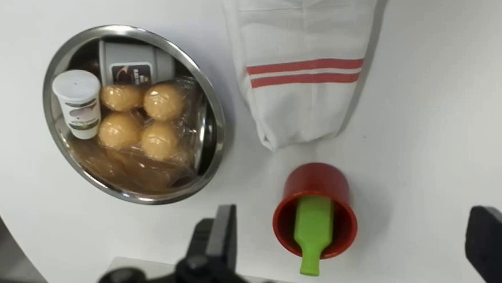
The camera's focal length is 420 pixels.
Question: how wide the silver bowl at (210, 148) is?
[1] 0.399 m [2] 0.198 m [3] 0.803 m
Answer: [2] 0.198 m

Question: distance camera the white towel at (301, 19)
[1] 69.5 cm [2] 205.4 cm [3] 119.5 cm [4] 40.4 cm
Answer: [4] 40.4 cm

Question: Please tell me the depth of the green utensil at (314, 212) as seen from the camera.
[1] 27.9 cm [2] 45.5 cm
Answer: [2] 45.5 cm

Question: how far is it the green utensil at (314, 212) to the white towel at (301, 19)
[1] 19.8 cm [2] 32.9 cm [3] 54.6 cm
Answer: [1] 19.8 cm

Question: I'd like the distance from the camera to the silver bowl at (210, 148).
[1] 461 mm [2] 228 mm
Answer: [1] 461 mm

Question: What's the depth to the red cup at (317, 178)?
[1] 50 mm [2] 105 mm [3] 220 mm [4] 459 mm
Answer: [4] 459 mm

